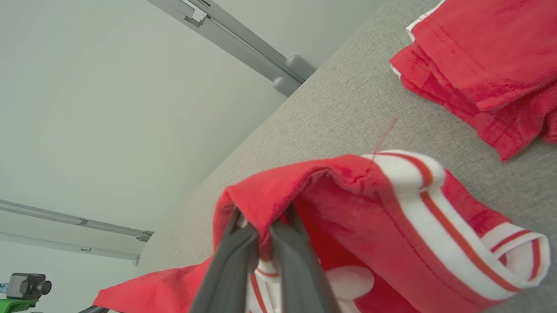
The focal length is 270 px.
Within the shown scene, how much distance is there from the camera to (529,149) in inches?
6.83

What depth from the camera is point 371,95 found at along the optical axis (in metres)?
0.28

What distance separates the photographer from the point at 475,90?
6.03 inches

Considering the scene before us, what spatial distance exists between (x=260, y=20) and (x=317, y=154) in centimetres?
44.4

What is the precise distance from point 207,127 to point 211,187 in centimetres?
35.3

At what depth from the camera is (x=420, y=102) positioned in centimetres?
23.7

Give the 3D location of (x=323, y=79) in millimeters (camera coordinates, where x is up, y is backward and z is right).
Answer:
(98, -359, 56)

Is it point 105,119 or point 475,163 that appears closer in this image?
point 475,163

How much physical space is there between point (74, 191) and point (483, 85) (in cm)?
111.4

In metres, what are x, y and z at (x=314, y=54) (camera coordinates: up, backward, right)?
(0.256, -0.705, 0.090)

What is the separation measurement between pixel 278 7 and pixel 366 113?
0.44 m

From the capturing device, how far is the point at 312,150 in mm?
309

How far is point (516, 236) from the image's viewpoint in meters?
0.15

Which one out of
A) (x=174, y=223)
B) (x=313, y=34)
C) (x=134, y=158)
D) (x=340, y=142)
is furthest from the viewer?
(x=134, y=158)

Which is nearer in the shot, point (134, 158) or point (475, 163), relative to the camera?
point (475, 163)

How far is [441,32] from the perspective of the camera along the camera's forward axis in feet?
0.66

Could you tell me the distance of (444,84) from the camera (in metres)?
0.18

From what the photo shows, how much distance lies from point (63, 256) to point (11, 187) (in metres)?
0.31

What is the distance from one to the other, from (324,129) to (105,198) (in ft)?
3.12

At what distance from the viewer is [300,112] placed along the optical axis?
0.36 metres

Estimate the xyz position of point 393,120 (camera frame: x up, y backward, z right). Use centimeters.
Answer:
(3.1, -24.9, 10.0)

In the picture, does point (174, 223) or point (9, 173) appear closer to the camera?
point (174, 223)

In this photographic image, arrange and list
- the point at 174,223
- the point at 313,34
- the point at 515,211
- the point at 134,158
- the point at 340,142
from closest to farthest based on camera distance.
the point at 515,211, the point at 340,142, the point at 174,223, the point at 313,34, the point at 134,158
